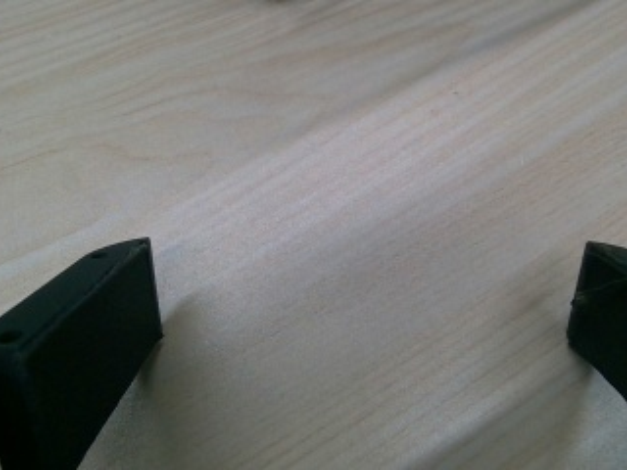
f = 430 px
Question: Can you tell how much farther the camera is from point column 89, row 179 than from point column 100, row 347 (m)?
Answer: 0.050

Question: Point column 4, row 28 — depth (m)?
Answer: 0.149

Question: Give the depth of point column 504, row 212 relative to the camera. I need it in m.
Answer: 0.112

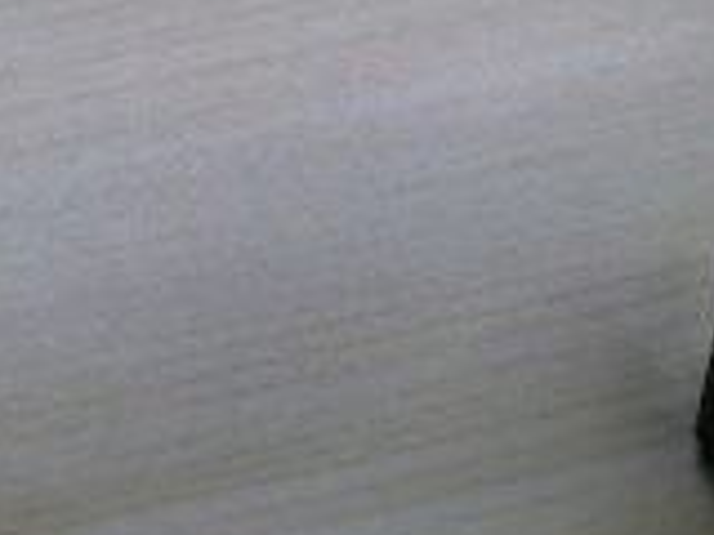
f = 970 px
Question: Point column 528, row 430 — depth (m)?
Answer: 0.106

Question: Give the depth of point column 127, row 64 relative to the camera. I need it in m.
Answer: 0.113

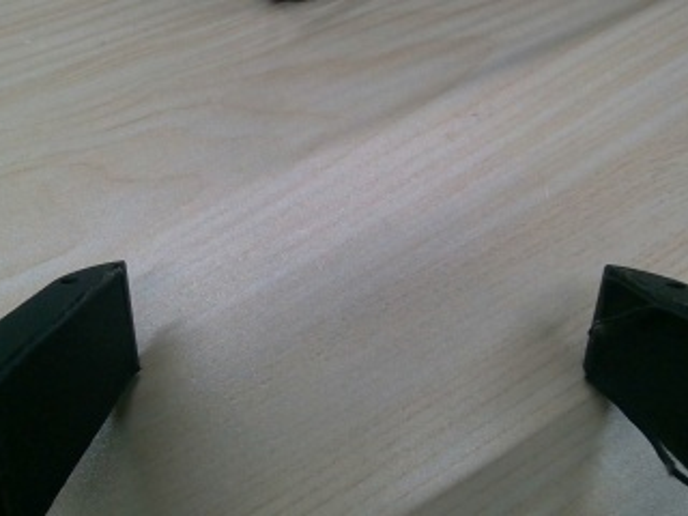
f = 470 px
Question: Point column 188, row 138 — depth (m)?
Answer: 0.124

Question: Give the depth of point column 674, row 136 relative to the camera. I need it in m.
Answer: 0.131

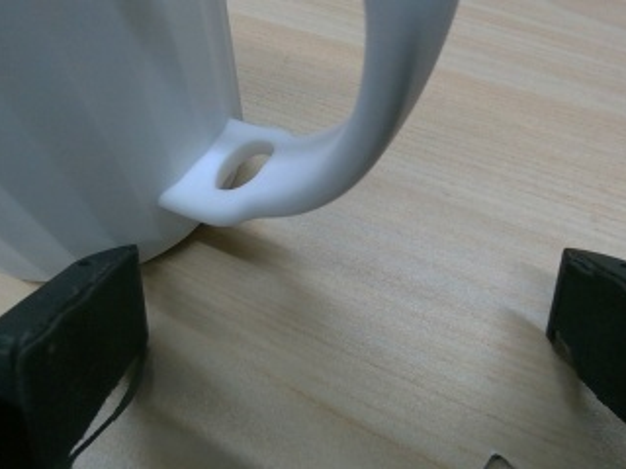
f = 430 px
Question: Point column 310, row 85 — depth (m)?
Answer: 0.144

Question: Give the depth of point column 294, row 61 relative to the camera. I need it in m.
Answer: 0.150

